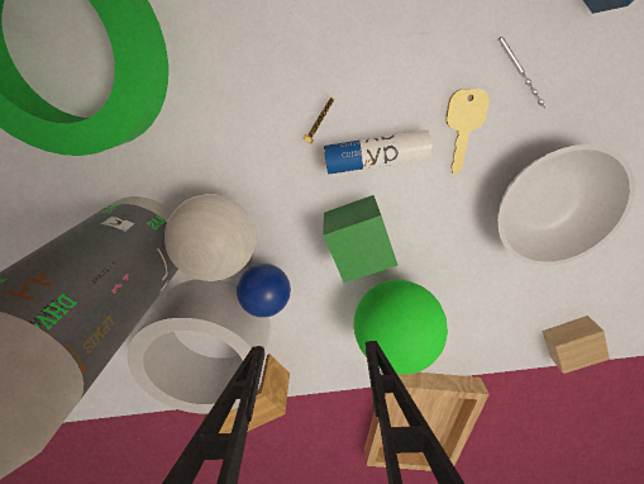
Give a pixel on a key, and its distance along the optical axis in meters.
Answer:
[464, 119], 0.209 meters

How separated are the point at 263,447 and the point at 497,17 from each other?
0.430 meters

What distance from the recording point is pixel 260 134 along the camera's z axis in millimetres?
218

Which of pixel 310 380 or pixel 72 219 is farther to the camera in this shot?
pixel 310 380

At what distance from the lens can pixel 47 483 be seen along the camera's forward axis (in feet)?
1.343

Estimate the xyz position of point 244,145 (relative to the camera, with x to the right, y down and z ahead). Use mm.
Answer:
(-51, -64, 221)

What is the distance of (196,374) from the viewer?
0.949 feet

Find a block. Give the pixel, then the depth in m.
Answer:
(358, 240), 0.210 m

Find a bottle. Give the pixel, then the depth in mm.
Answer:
(72, 317), 145 mm

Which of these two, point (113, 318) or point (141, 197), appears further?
point (141, 197)

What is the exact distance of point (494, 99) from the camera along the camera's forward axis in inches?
8.13

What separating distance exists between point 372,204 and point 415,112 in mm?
63

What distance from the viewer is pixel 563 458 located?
37.1 centimetres

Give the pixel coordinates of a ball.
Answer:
(210,237)

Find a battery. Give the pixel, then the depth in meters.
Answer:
(378, 151), 0.204 meters

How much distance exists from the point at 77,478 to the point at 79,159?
1.325ft

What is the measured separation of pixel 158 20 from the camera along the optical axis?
7.51 inches

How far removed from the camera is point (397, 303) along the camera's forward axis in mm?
221

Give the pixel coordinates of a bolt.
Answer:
(318, 122)

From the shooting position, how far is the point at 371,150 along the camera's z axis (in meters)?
0.204

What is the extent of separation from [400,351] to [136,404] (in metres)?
0.287

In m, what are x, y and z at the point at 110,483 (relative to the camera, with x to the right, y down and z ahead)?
(-0.256, 0.293, 0.407)

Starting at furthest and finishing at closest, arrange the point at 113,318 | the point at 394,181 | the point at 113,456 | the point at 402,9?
the point at 113,456 > the point at 394,181 > the point at 402,9 > the point at 113,318
